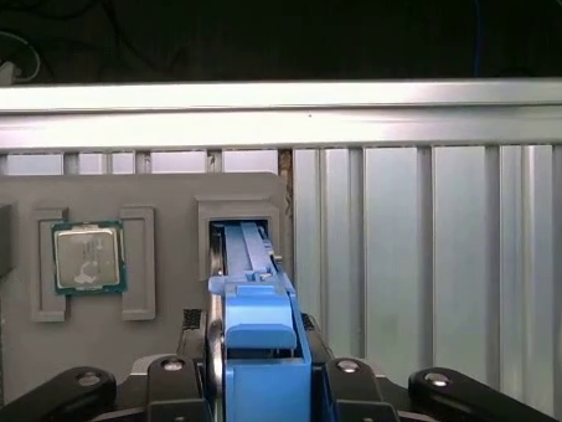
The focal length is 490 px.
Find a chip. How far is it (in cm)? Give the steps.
Location: (88, 247)
Opposite edges: (87, 223), (91, 293)
Span in pixels = √((91 - 87)² + (293 - 223)²) = 70 px
Actual span ≈ 3.7 cm
Depth = focal length × actual span / span in pixels = 490 × 3.7 / 70 = 25.9 cm
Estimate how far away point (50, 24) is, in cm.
109.6
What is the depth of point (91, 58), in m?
1.098
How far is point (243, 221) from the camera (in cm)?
23.3
